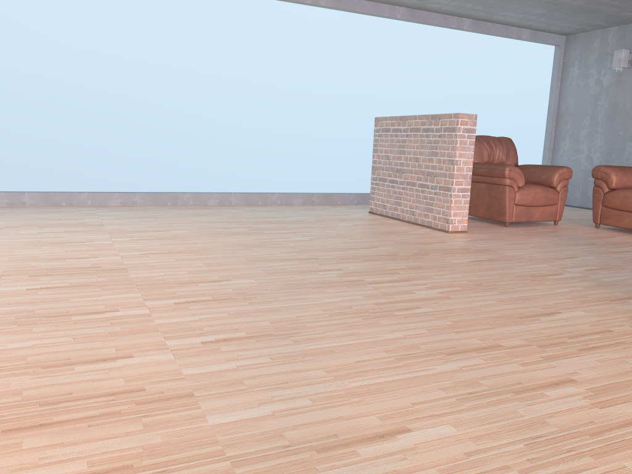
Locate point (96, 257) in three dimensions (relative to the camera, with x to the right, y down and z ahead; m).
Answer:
(-1.32, 0.12, 3.30)

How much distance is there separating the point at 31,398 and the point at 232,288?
4.25 ft

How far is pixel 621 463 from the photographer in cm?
133

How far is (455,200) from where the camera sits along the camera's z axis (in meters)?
4.88

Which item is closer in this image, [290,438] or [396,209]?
[290,438]

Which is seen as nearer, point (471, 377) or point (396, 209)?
point (471, 377)

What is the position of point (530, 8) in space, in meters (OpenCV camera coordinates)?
(2.59, -2.76, 6.61)

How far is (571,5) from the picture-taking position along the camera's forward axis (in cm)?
639

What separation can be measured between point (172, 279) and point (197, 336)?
2.85ft

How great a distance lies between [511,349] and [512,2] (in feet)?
18.3

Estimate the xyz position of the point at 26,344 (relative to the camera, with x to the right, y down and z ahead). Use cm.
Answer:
(-101, 37, 190)

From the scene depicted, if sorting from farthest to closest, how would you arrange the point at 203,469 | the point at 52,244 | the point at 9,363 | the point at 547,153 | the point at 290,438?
1. the point at 547,153
2. the point at 52,244
3. the point at 9,363
4. the point at 290,438
5. the point at 203,469

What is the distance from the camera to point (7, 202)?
5.35 meters

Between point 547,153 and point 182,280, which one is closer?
point 182,280

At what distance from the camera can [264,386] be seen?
65.2 inches

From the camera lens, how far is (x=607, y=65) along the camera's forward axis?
7442 mm

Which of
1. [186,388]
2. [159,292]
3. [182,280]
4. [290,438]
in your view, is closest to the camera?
[290,438]

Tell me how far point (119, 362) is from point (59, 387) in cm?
22

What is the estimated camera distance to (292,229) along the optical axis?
470 centimetres

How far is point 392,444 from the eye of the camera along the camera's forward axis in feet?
4.48

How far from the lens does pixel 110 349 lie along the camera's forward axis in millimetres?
1889

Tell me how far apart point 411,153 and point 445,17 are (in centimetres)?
276

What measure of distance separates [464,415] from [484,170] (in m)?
4.42
